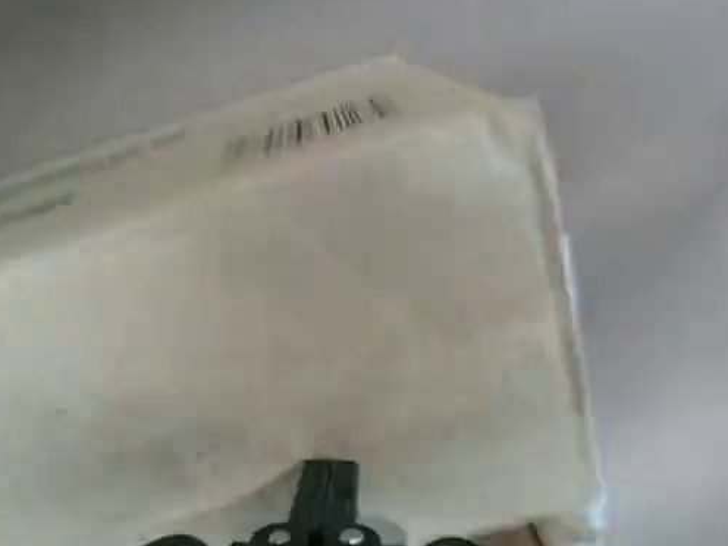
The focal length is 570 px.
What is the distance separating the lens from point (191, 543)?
0.339 ft

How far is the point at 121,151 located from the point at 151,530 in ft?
0.609

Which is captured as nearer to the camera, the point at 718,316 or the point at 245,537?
the point at 245,537

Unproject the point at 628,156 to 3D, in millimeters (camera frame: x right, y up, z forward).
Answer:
(160, 70, 347)

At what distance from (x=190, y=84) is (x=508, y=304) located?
230mm

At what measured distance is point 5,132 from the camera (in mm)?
300

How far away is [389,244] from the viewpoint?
13.6 cm

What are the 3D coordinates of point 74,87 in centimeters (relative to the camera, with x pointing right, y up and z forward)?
(-14.9, 9.5, 29.6)

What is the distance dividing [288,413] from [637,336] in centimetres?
33.1

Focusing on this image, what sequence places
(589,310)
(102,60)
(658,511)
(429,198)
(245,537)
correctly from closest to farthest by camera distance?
1. (429,198)
2. (245,537)
3. (102,60)
4. (589,310)
5. (658,511)

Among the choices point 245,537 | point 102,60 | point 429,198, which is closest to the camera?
point 429,198

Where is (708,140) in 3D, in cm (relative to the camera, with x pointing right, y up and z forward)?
(20.9, 8.1, 34.9)

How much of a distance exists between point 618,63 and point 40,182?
1.012ft

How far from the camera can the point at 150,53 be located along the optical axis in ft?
0.968

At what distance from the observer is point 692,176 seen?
14.06 inches

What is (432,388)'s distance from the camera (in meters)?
0.149

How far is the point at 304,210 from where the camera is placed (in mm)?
132

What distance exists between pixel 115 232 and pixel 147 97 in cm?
19.9

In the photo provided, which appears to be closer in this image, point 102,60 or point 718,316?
point 102,60

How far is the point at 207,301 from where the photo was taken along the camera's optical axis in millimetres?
135

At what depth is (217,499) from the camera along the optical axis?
15.3cm

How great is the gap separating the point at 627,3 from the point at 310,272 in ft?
0.908

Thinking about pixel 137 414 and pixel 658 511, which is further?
pixel 658 511
